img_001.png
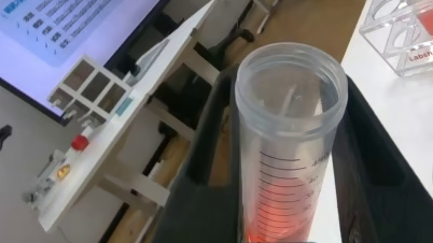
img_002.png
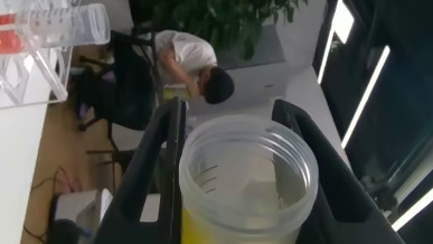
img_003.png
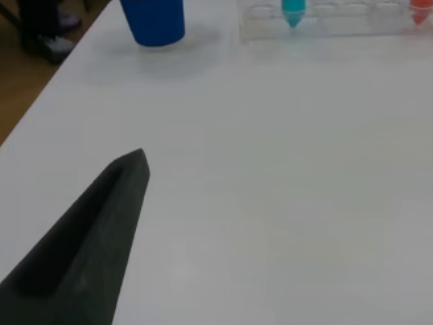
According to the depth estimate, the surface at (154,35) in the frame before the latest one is 2.3 meters from the camera.
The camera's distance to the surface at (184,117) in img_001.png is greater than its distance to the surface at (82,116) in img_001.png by 1.1 meters.
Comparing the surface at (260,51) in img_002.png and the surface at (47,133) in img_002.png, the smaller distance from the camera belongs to the surface at (47,133) in img_002.png.
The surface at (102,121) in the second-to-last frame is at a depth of 3.1 meters.
